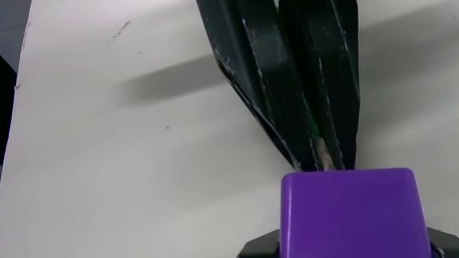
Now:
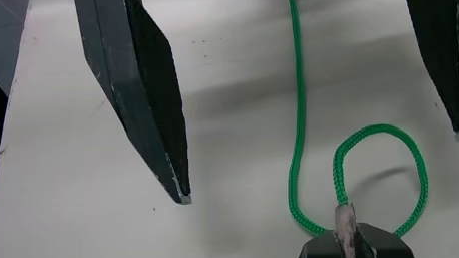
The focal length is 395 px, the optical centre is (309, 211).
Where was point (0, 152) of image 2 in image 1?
[16, 87]
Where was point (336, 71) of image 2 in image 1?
out of view
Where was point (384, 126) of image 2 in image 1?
moved
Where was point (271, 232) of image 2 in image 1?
hidden
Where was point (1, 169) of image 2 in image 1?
[19, 104]
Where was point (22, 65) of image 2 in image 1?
[35, 11]
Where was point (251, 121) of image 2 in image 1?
hidden
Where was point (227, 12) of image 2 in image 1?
out of view
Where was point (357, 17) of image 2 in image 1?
out of view
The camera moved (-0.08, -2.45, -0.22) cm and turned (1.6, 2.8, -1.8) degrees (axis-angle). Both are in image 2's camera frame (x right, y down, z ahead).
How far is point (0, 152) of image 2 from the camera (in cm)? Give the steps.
Same point in image 1: (16, 87)
Lens distortion: too large to triangulate
Depth ≈ 15.1 cm
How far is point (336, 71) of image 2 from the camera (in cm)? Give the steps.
Same point in image 1: out of view, so can't triangulate
Depth ≈ 15.5 cm
